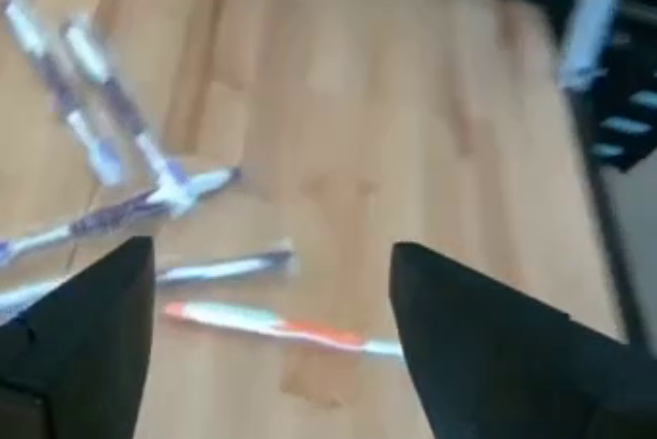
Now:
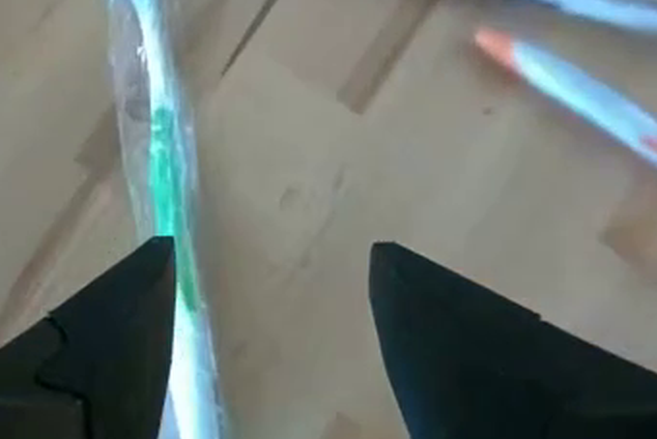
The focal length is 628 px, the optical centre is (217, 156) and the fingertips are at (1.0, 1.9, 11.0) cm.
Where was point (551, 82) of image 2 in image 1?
[213, 317]
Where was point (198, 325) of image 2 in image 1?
out of view
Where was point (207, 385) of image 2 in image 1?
out of view
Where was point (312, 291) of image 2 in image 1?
out of view
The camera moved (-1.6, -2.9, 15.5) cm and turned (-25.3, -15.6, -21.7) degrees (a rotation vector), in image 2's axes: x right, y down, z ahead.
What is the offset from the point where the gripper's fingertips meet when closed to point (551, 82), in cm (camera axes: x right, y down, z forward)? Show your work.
Same point in image 1: (213, 317)
Lens distortion: small
With the camera's turn undone = (213, 317) rotated by (25.3, 15.6, 21.7) degrees = (378, 61)
Parallax in x = 378 - 551 = -173 px
Pixels from centre = 378 - 217 = 161 px
Depth = (focal length * move right - pixels from centre * move ahead) / parallax = (628 * (-1.6) - 161 * 15.5) / (-173) = (-1004.8 - 2495.5) / (-173) = -3500.3 / (-173) = 20.2 cm
Right of the camera = (x - centre x) * depth / focal length = (551 - 217) * 20.2 / 628 = 10.7 cm
Down from the camera = (y - centre y) * depth / focal length = (82 - 156) * 20.2 / 628 = -2.4 cm
Offset = (right, down, depth) - fingertips = (10.7, -2.4, 20.2) - (1.0, 1.9, 11.0) = (9.7, -4.3, 9.2) cm
Between the fingers? no
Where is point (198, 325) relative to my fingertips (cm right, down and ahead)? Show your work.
Same point in image 1: out of view, so can't triangulate
Depth: about 18.9 cm
Right of the camera = (x - centre x) * depth / focal length = (198 - 217) * 18.9 / 628 = -0.6 cm
Down from the camera = (y - centre y) * depth / focal length = (325 - 156) * 18.9 / 628 = 5.1 cm
Offset = (right, down, depth) - fingertips = (-0.6, 5.1, 18.9) - (1.0, 1.9, 11.0) = (-1.6, 3.2, 7.9) cm
Between the fingers? no
